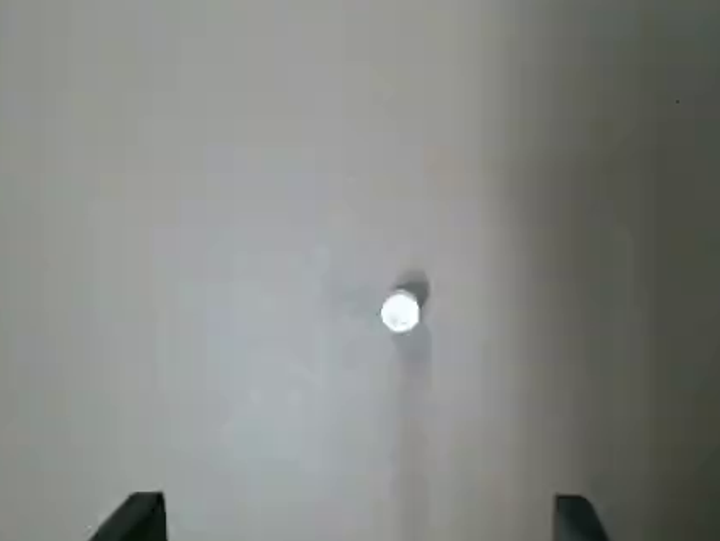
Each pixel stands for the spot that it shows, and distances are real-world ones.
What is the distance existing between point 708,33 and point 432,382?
15.83 inches

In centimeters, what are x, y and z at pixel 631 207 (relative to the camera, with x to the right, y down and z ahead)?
(24.9, -5.8, 59.0)

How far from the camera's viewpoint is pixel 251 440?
65.0 centimetres

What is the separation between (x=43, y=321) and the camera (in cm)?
65.5

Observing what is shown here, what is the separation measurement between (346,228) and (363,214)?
20mm

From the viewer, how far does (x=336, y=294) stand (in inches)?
24.62

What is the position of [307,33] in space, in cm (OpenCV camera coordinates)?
(-4.6, -21.3, 60.1)

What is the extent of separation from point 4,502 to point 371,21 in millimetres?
599

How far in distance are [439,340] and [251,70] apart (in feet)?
0.994

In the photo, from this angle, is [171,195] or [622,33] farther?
[171,195]

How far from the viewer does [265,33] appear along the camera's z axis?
23.82 inches

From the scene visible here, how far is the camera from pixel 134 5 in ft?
2.012

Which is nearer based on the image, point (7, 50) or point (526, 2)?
point (526, 2)

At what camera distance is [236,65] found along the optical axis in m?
0.611

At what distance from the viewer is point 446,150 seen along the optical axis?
0.601 m

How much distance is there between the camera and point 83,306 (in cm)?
64.9

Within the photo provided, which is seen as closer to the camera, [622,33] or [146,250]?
[622,33]

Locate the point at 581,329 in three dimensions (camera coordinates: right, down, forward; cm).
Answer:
(20.9, 5.6, 60.6)

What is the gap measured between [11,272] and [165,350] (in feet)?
0.545

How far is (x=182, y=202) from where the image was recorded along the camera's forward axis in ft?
2.065

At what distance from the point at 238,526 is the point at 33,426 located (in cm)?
22.8
